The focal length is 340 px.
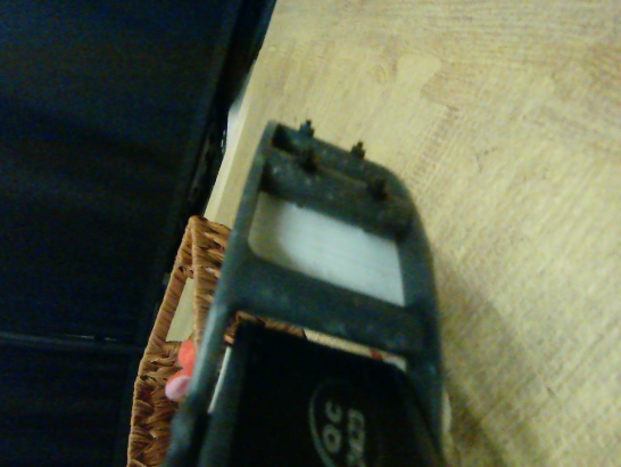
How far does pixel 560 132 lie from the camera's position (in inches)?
4.60

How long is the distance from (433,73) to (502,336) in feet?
0.450

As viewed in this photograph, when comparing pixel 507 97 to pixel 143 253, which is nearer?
pixel 507 97

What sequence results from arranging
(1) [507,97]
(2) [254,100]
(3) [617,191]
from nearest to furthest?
(3) [617,191] → (1) [507,97] → (2) [254,100]

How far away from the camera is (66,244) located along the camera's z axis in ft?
1.625

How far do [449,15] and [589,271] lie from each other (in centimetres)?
15.1

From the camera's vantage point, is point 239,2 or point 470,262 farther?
point 239,2

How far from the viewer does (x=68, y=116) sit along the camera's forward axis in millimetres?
430

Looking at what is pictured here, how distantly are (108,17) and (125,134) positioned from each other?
17.0 centimetres

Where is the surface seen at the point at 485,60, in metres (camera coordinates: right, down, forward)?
(0.083, -0.082, 0.148)

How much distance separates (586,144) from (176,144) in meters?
0.534

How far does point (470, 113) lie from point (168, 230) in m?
0.538

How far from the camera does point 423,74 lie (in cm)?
18.0

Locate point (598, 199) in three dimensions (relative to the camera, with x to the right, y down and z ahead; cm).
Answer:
(9.3, -1.1, 10.5)

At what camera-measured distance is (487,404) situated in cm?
12.2

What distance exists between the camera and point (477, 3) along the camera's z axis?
0.156 m

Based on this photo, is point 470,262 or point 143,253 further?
point 143,253

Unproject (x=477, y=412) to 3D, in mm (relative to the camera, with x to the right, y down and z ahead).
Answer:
(61, 66, 125)

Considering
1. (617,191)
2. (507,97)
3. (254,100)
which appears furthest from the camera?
(254,100)

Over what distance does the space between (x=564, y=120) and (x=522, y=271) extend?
0.058 meters

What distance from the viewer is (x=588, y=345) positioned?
10.1 centimetres

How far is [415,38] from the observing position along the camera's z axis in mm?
190

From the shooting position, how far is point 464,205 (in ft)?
0.472
